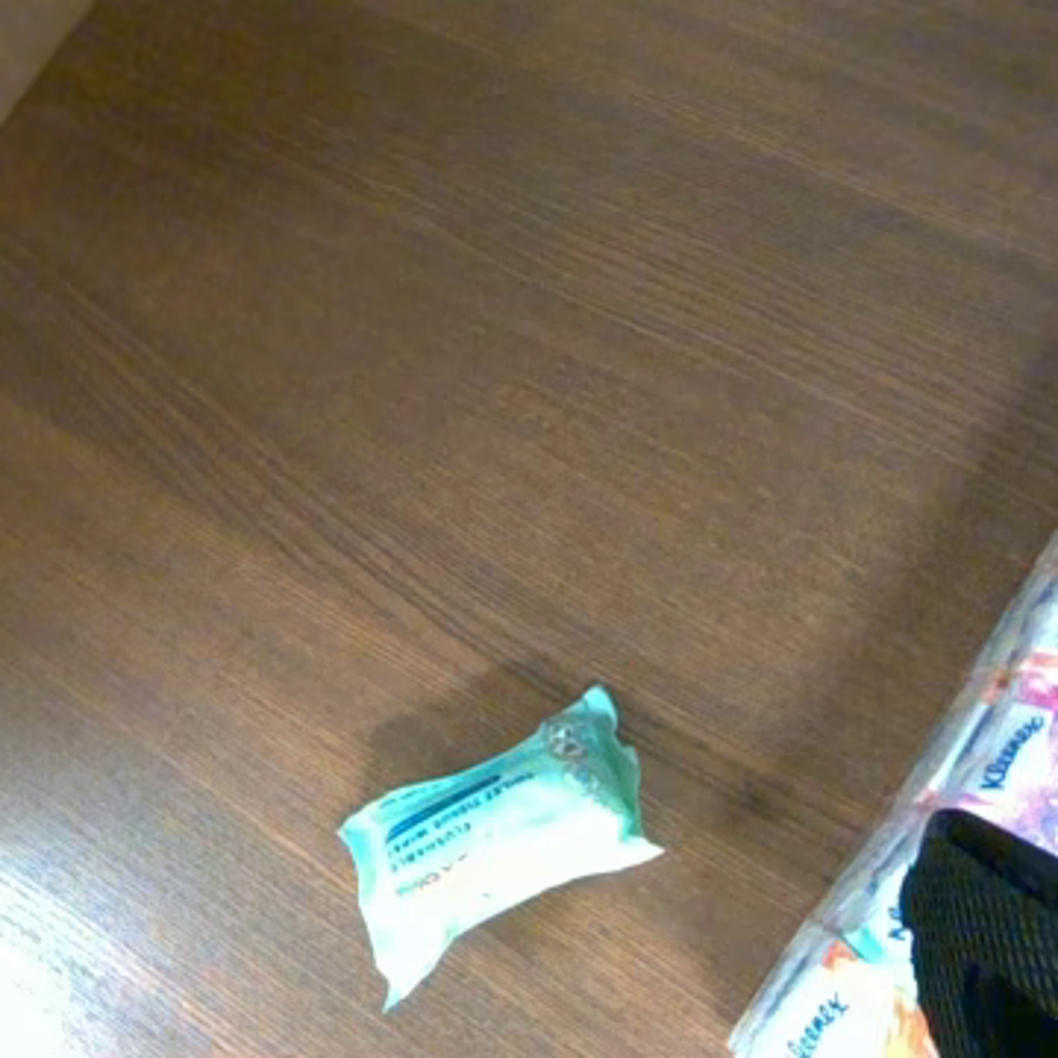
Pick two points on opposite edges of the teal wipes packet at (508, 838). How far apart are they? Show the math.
Real size ≈ 11.3 cm
Edges: (363, 913), (638, 772)
Size in pixels = sqrt((638 - 363)^2 + (913 - 772)^2) = 309 px
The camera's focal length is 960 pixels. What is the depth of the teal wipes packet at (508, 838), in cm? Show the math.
Depth = focal length * real size / size in pixels = 960 * 11.3 / 309 = 35.1 cm
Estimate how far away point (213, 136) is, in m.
0.51
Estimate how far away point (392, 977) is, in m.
0.34
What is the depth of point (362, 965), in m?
0.38
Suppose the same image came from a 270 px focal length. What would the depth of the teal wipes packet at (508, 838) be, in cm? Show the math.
Depth = focal length * real size / size in pixels = 270 * 11.3 / 309 = 9.9 cm
